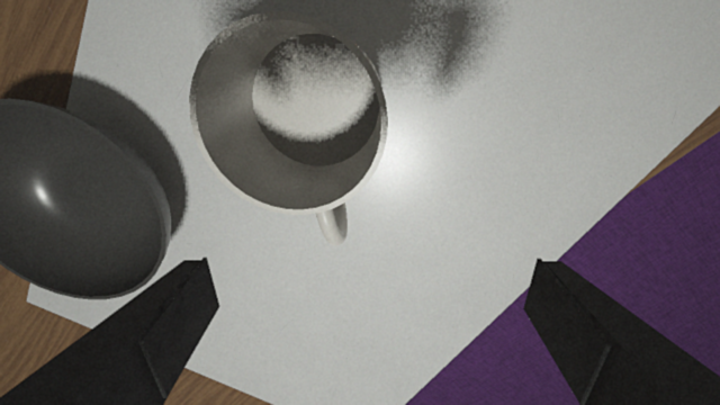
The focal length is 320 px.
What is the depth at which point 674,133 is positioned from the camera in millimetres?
217

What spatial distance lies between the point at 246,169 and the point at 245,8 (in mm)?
103

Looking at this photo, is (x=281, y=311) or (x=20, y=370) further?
(x=20, y=370)

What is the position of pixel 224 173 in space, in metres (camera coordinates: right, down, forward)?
(-0.068, -0.014, 0.161)

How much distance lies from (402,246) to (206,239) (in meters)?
0.163

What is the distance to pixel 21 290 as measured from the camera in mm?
300

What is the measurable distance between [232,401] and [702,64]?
49.1 centimetres

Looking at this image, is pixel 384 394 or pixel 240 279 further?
pixel 384 394

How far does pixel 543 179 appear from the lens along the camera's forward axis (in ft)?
0.768

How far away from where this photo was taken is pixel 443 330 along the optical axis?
11.69 inches

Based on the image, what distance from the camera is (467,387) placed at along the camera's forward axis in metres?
1.225

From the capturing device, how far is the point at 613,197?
23.8 centimetres

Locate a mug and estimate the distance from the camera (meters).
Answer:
(289, 116), 0.220 meters

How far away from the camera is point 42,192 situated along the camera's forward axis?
0.810 feet

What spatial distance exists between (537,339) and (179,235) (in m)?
1.225

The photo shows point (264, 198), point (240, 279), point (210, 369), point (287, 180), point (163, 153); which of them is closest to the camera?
point (264, 198)

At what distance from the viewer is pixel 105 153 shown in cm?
23.6

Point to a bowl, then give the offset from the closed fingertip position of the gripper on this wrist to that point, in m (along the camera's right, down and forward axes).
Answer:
(77, 205), offset (-0.228, -0.021, 0.165)

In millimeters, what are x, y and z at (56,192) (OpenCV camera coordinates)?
(-237, -7, 251)
